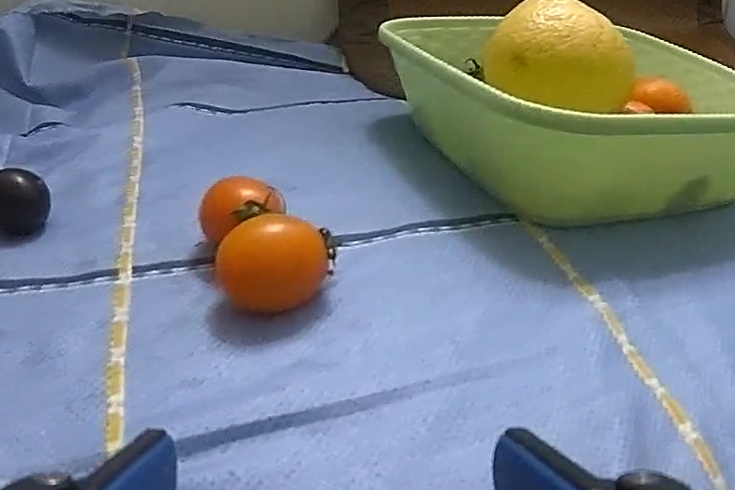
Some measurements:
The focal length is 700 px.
Query: To move the view from the small orange tomato @ <273, 265> over to the dark round fruit @ <14, 197>, should the frame pan left or right?
Result: left
Query: Is pulling the small orange tomato @ <273, 265> to the right in the photo a way to move it away from the dark round fruit @ <14, 197>?
Result: yes
